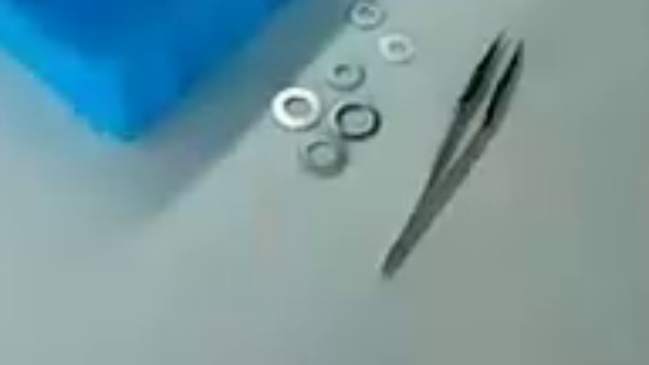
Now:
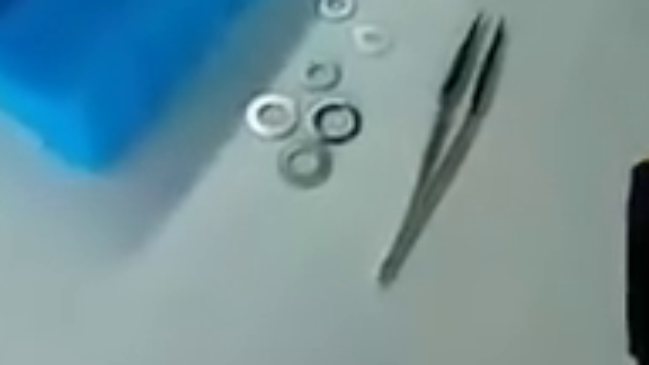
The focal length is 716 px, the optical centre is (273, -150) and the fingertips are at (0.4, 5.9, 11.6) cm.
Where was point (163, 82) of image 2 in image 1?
[198, 68]
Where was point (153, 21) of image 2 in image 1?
[194, 11]
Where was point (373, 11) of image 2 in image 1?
[401, 22]
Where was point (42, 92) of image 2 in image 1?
[80, 64]
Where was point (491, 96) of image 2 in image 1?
[504, 111]
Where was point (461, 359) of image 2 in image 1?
[455, 352]
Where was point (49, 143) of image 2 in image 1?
[81, 112]
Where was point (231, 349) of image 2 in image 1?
[237, 321]
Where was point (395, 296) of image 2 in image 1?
[398, 288]
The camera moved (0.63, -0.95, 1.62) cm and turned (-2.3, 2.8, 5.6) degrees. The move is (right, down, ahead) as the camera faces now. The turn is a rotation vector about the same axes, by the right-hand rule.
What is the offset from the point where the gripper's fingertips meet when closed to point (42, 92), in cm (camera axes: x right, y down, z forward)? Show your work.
Same point in image 1: (80, 64)
Lens distortion: too large to triangulate
Depth ≈ 20.2 cm
Right of the camera ≈ -7.1 cm
Down from the camera ≈ 7.4 cm
Offset = (right, down, depth) − fingertips = (-7.1, 7.4, 20.2) − (0.4, 5.9, 11.6) = (-7.5, 1.5, 8.6) cm
Would the fingertips close on that exact spot? no
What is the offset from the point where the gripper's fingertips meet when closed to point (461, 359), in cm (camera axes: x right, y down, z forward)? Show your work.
Same point in image 1: (455, 352)
Lens distortion: too large to triangulate
Depth ≈ 17.2 cm
Right of the camera ≈ 5.7 cm
Down from the camera ≈ 15.6 cm
Offset = (right, down, depth) − fingertips = (5.7, 15.6, 17.2) − (0.4, 5.9, 11.6) = (5.3, 9.7, 5.6) cm
Would the fingertips close on that exact spot? no
